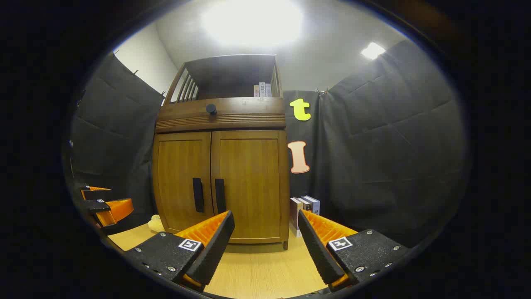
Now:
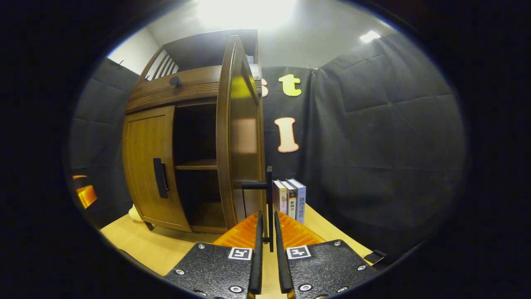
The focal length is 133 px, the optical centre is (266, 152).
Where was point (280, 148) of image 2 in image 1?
[293, 170]
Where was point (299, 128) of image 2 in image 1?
[309, 150]
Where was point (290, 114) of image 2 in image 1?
[301, 138]
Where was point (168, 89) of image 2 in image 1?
[203, 115]
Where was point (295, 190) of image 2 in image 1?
[311, 204]
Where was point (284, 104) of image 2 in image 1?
[295, 128]
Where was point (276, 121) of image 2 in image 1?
[289, 145]
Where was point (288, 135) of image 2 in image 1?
[300, 158]
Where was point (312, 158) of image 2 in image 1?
[321, 177]
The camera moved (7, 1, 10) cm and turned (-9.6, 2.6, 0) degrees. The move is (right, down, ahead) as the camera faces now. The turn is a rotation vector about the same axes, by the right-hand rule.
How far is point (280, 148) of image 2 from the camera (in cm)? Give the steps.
In image 1: (293, 170)
Lens distortion: small
Without the rotation = (293, 170) rotated by (9.6, -2.6, 0) degrees = (287, 148)
Shift in x = 287 - 280 = 7 px, too small to triangulate
Depth by eye: about 110.2 cm
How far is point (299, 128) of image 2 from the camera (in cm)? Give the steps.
In image 1: (309, 150)
Lens distortion: small
Without the rotation = (309, 150) rotated by (9.6, -2.6, 0) degrees = (303, 128)
Shift in x = 303 - 299 = 4 px, too small to triangulate
Depth by eye: about 110.5 cm
